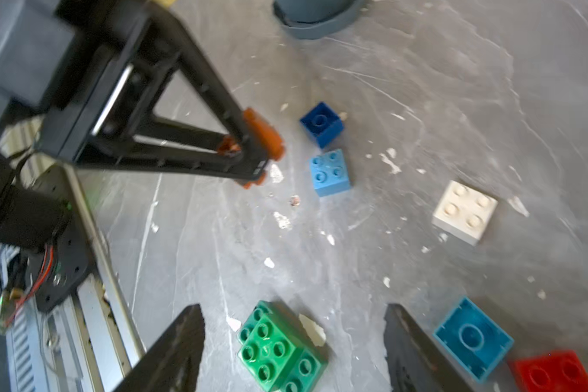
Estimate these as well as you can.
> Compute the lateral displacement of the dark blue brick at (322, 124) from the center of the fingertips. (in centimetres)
right 3.1 centimetres
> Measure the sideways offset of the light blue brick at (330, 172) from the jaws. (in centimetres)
right 3.6 centimetres
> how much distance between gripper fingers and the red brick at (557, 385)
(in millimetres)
171 millimetres
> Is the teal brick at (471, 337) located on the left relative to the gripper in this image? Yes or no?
no
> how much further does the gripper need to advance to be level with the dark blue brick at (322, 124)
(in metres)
0.202 metres
